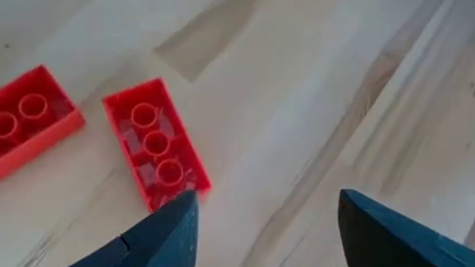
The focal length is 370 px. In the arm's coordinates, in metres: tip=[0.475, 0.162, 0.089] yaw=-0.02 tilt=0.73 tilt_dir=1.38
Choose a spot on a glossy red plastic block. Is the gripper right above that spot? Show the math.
Glossy red plastic block: at (5, 130)
Spot straight below the gripper: (233, 238)
Error right in the picture ≈ -0.115 m
Error up in the picture ≈ 0.048 m
Picture right, in the arm's axes = (cos(yaw), sin(yaw)) = (cos(-0.02), sin(-0.02)) = (1.000, -0.020)
Picture up, in the arm's axes = (-sin(yaw), cos(yaw)) = (0.020, 1.000)
Move = error right × picture right + error up × picture up = -0.115 × (1.000, -0.020) + 0.048 × (0.020, 1.000) = (-0.114, 0.050) m
New position = tip + move = (0.475, 0.162) + (-0.114, 0.050) = (0.361, 0.212) m
Distance to move = √((-0.114)² + 0.050²) = 0.124 m
Lined up (within 0.02 m)? 0.124 ≥ 0.02, so no
